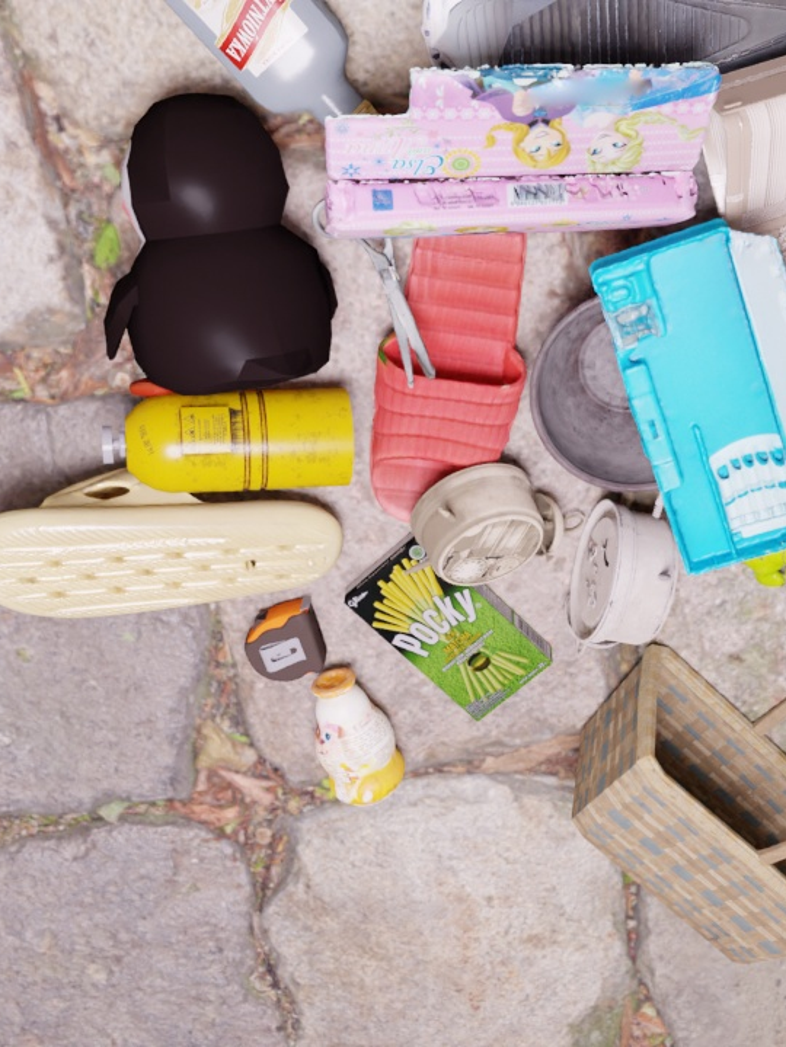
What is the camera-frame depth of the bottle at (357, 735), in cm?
104.8
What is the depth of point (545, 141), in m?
0.772
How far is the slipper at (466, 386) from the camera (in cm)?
92.1
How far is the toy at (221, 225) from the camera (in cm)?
84.2
